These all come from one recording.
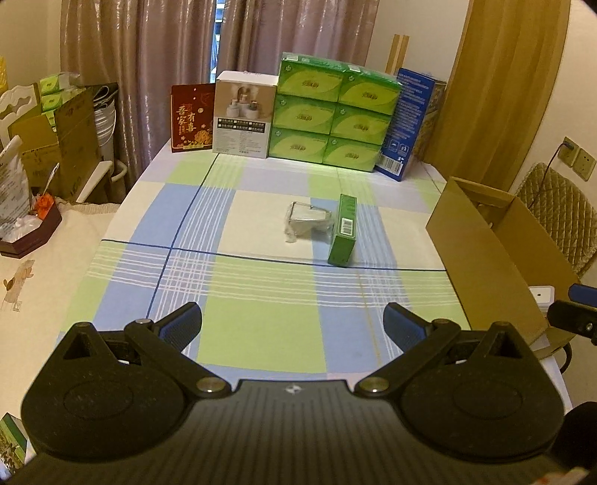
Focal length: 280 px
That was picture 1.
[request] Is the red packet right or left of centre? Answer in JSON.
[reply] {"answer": "left"}
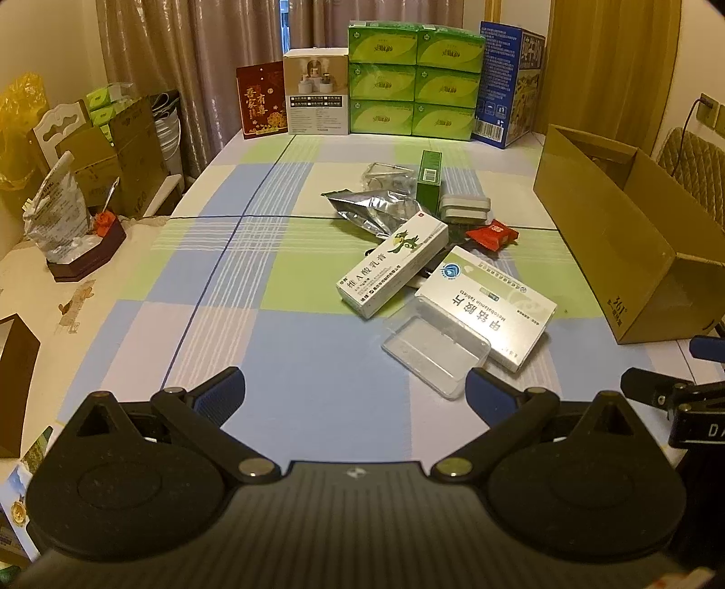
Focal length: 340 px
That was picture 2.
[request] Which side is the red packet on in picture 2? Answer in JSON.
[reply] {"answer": "right"}
